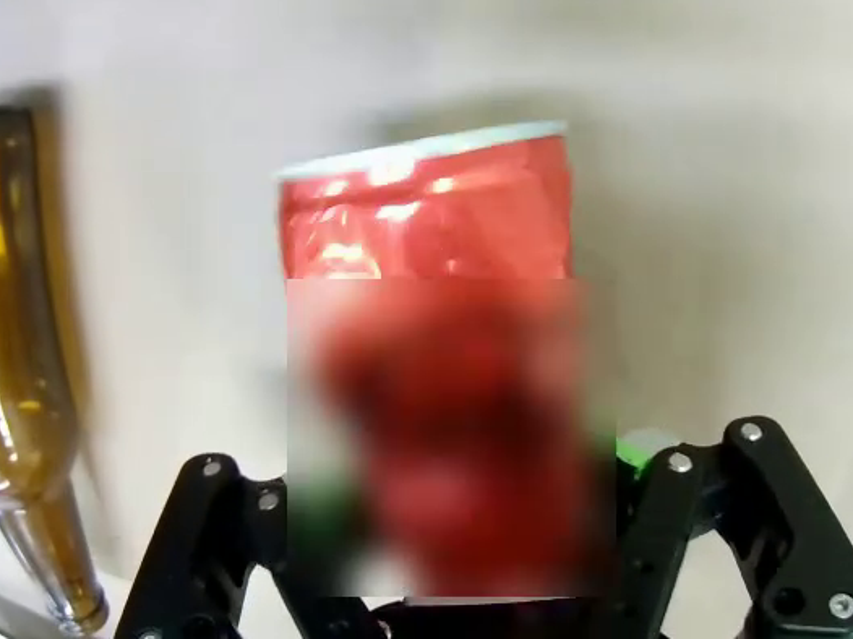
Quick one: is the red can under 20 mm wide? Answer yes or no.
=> no
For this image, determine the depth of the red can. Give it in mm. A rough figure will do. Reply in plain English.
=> By my estimate, the red can is 106 mm from the camera.
